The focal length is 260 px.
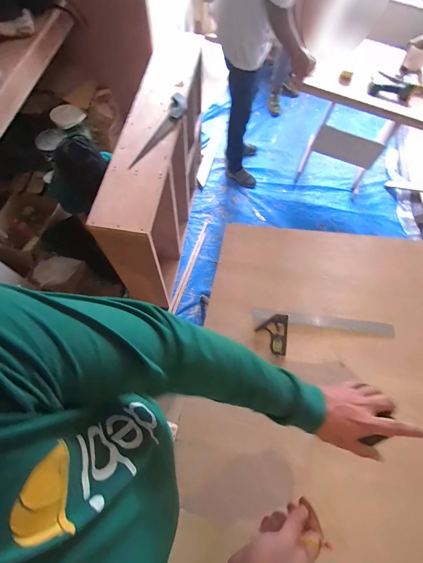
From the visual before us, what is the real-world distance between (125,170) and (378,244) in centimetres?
83.1

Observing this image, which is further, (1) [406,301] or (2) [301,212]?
(2) [301,212]

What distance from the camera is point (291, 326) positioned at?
1.949 feet

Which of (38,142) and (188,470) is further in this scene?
(38,142)

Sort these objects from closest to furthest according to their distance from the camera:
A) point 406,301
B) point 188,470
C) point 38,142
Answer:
point 188,470
point 406,301
point 38,142

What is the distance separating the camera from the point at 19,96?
44.66 inches

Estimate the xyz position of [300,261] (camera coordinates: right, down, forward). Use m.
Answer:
(0.220, -0.048, 0.641)

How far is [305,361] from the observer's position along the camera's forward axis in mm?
559

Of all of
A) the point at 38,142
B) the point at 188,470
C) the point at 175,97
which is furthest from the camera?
the point at 38,142

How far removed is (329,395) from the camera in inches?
16.41

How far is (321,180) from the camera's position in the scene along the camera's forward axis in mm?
1997

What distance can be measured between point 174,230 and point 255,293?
33.70 inches

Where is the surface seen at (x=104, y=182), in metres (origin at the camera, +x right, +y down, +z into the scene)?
(-0.370, -0.342, 0.909)

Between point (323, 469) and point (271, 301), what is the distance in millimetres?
343

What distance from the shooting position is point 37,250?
4.591ft

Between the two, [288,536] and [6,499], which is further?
[288,536]

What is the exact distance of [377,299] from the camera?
57.8 centimetres

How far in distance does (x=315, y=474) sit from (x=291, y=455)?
0.175 ft

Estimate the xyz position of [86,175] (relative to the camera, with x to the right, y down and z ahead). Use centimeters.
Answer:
(-75.2, -63.8, 158.4)

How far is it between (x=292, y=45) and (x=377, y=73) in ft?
1.747

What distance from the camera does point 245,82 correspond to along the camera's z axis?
1328mm

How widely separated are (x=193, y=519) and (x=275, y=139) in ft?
7.450

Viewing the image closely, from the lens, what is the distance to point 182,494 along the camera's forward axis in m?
0.482
